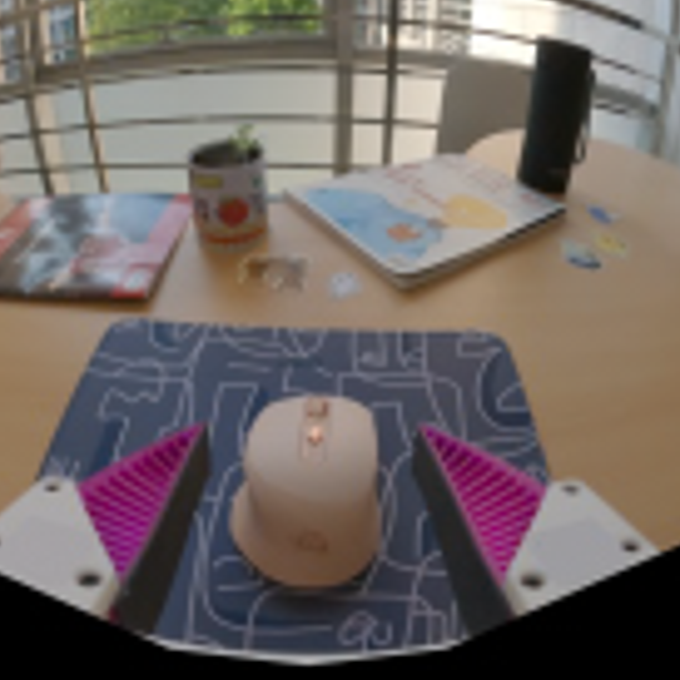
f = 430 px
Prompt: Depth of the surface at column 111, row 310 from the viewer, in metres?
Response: 0.323 metres

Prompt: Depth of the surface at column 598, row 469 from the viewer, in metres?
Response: 0.233 metres

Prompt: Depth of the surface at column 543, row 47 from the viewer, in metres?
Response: 0.412 metres

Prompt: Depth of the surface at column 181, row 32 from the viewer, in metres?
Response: 1.344 metres

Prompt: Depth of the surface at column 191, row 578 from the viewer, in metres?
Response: 0.181 metres

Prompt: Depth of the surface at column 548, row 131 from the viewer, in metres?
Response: 0.476 metres

